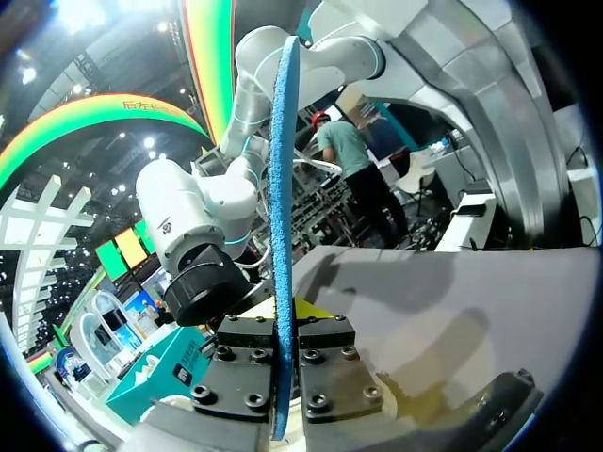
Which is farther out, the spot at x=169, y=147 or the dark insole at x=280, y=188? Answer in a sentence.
Of the spot at x=169, y=147 and the dark insole at x=280, y=188, the one sitting further away is the spot at x=169, y=147.

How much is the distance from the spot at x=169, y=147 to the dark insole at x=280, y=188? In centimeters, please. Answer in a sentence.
distance from the spot at x=169, y=147 to the dark insole at x=280, y=188 is roughly 648 cm

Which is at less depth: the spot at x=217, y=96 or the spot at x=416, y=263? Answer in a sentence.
Of the spot at x=217, y=96 and the spot at x=416, y=263, the camera is closer to the spot at x=416, y=263.

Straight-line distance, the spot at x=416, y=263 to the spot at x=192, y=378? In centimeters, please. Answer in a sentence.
The distance of the spot at x=416, y=263 from the spot at x=192, y=378 is about 60 cm.

